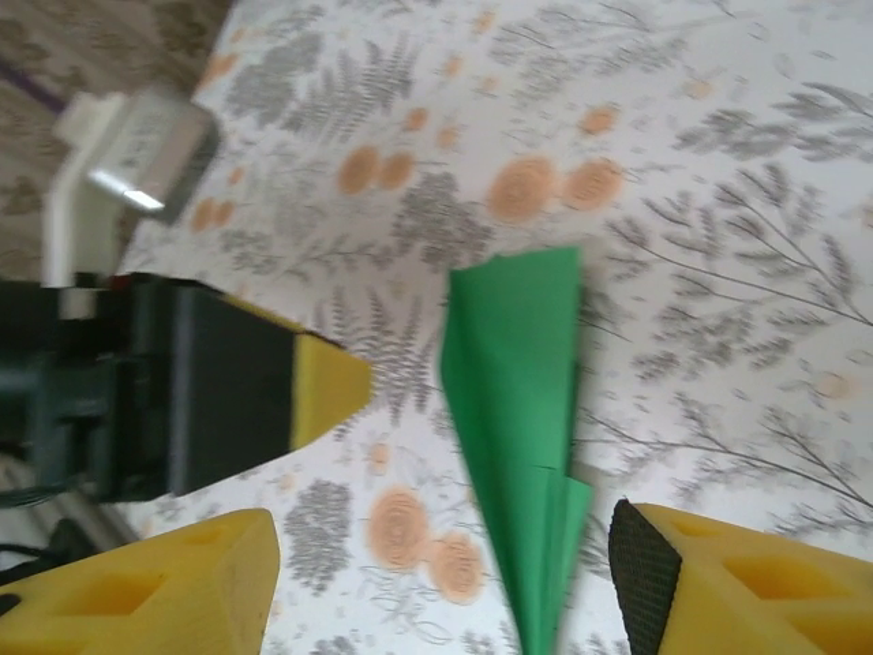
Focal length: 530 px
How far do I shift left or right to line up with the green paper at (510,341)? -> 3.3 cm right
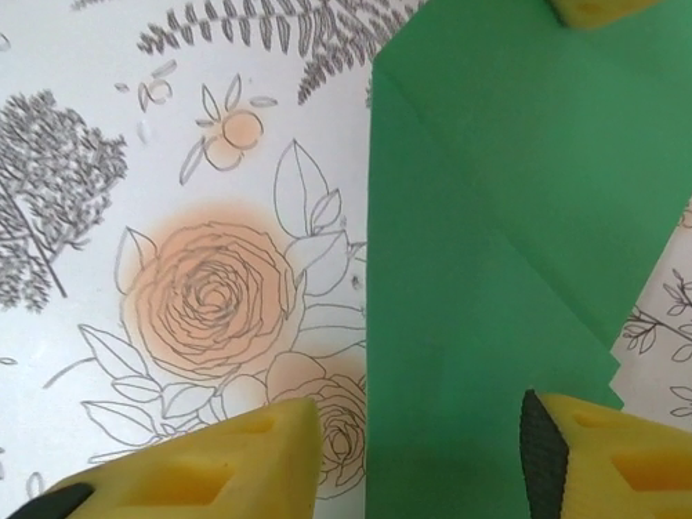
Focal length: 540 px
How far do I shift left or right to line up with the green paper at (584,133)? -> 3.5 cm right
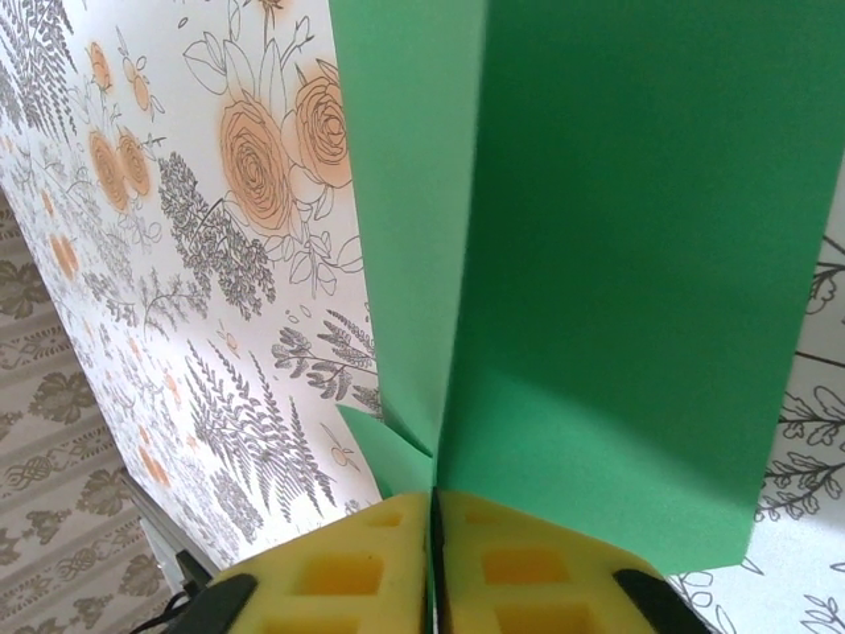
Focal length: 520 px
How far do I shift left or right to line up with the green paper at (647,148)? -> 3.1 cm right
